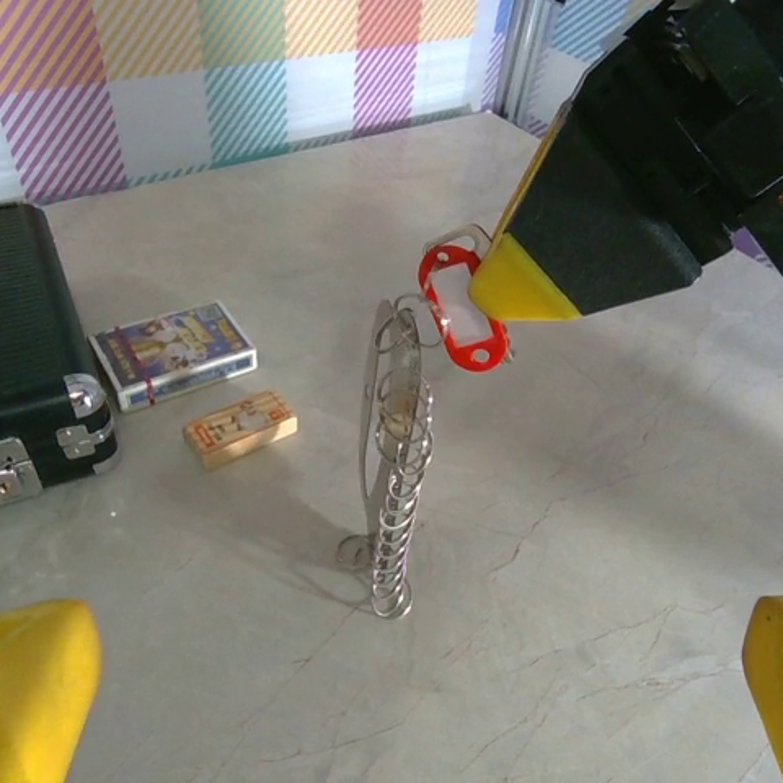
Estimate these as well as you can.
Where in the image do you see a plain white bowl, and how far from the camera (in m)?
Plain white bowl not found.
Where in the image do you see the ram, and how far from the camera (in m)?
Ram not found.
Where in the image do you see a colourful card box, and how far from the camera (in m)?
(172, 351), 0.403 m
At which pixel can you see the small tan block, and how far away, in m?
(237, 429), 0.371 m
